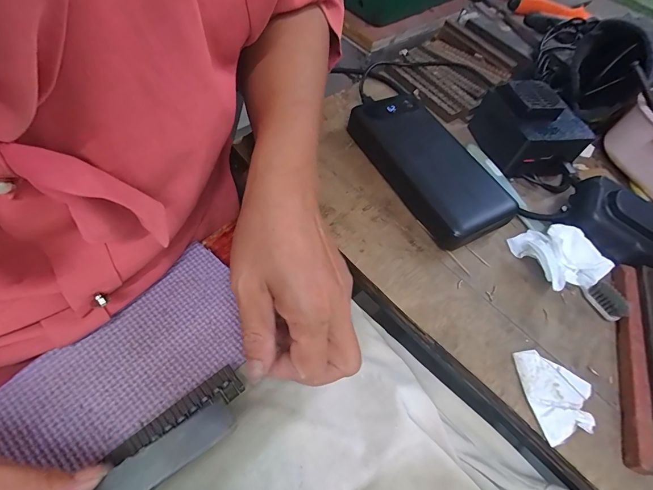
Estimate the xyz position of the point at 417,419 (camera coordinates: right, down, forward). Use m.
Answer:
(0.056, 0.108, 0.216)

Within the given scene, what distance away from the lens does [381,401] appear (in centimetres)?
22.3

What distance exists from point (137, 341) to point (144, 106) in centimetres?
15.2

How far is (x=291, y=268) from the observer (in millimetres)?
185

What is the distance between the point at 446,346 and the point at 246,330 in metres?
0.132

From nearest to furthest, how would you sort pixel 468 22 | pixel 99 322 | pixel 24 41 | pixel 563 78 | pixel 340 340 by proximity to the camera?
pixel 24 41, pixel 340 340, pixel 99 322, pixel 563 78, pixel 468 22

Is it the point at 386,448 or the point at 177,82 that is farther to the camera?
the point at 386,448

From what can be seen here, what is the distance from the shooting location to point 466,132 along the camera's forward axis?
0.364m

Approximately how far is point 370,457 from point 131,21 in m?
0.254

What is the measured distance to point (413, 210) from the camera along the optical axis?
289 millimetres

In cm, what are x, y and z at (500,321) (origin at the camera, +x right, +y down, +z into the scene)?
(12.4, 5.4, 24.8)

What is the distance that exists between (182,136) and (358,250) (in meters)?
0.142

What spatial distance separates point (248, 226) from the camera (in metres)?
0.198

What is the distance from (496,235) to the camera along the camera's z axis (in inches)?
11.39

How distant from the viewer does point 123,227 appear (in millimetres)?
191

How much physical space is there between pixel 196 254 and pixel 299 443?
0.156m

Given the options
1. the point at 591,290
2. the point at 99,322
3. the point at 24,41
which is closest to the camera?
the point at 24,41

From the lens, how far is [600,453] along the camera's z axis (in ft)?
0.689

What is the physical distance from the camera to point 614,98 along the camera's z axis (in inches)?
13.78

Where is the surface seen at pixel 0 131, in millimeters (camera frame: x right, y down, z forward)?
(-125, -44, 134)

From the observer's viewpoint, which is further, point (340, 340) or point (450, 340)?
point (450, 340)

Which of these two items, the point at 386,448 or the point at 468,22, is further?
the point at 468,22

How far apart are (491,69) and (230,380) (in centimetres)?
43.8
